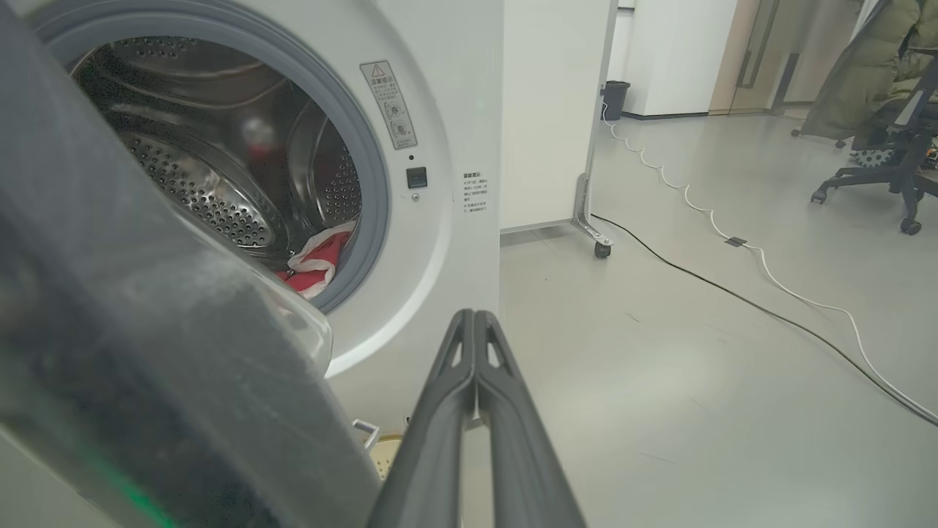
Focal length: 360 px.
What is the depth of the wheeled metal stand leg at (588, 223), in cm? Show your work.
Actual span ≈ 23.0 cm
Endpoints: (576, 190), (602, 258)
Span in the image = √((602 - 576)² + (258 - 190)²) = 73 px
Distance from the camera = focal length × actual span / span in the image = 360 × 23.0 / 73 = 113.4 cm
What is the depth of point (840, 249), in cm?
110.6
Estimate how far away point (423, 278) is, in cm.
41.8
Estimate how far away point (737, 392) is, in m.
0.66
